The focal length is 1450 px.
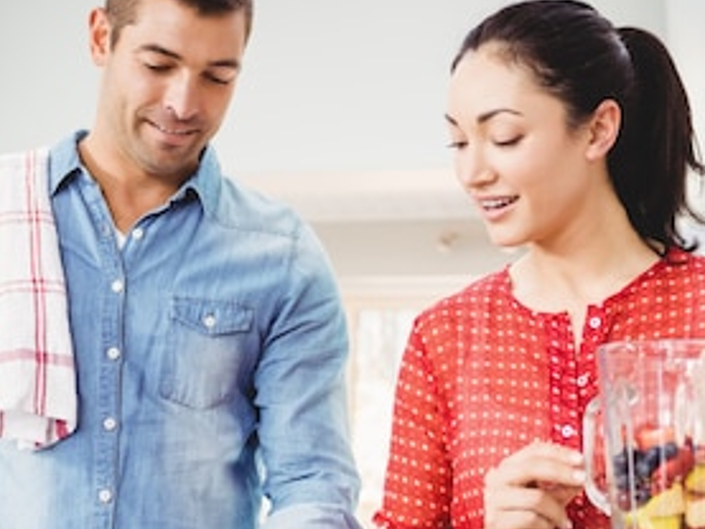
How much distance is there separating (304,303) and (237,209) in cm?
15

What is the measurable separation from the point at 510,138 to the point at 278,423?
0.50m

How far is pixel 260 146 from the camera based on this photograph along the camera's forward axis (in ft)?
13.3

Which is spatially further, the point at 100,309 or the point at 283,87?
the point at 283,87

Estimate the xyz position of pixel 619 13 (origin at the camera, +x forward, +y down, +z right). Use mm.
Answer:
(3859, -669, 713)

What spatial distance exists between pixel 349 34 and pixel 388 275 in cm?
262

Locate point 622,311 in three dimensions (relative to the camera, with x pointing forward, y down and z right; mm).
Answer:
(1505, 49, 282)

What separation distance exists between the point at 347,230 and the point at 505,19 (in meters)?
5.16

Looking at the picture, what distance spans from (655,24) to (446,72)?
22.4 inches

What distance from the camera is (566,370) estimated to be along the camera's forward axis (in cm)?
148

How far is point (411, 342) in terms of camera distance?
1.51 meters

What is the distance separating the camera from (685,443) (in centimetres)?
105

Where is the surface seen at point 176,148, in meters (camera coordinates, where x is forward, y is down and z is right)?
(1.77, -0.14, -0.21)

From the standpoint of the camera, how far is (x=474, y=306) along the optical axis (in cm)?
154

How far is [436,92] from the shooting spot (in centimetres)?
395

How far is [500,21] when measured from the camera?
151 cm

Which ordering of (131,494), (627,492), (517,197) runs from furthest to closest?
(131,494) > (517,197) > (627,492)

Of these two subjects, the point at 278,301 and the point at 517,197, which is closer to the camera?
the point at 517,197

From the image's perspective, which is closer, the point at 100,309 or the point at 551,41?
the point at 551,41

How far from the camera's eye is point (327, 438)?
68.6 inches

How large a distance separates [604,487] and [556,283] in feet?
1.55

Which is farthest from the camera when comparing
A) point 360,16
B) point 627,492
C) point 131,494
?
point 360,16

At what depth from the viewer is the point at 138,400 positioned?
1738 millimetres
